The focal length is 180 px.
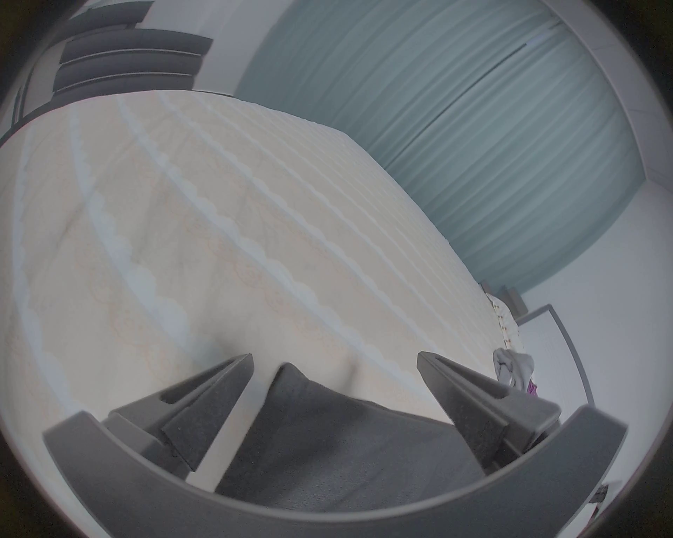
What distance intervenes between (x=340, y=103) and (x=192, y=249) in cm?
150.7

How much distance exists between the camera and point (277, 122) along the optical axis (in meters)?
0.350

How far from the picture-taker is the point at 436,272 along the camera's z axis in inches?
17.07

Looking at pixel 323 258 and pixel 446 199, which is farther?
pixel 446 199

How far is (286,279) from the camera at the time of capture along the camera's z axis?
0.470ft

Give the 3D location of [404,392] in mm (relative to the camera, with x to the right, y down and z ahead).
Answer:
(68, 123, 154)

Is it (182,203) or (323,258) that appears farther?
(323,258)

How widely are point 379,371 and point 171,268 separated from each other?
180 millimetres

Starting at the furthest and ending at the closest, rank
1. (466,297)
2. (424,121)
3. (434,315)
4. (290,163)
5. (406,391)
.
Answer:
(424,121) > (466,297) > (434,315) > (290,163) > (406,391)

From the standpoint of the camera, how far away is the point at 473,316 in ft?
1.627

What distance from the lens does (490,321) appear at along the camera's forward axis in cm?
70.3

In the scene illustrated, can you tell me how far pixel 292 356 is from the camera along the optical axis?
112 millimetres

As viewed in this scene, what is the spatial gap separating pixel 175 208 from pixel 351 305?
0.174 meters

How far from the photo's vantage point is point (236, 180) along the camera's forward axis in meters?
0.165

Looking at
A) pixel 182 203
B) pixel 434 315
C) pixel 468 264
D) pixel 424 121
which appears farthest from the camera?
pixel 468 264

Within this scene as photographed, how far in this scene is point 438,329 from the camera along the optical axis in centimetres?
27.2

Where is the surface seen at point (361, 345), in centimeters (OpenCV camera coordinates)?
(2.2, 6.8, 15.4)

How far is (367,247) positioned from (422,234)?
40.8cm

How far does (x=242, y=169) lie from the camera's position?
0.181 meters

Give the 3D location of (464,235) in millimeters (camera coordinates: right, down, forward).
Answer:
(1030, -269, 1255)

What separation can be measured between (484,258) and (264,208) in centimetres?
175.0

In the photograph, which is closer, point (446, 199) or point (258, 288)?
point (258, 288)

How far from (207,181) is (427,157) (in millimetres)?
1376
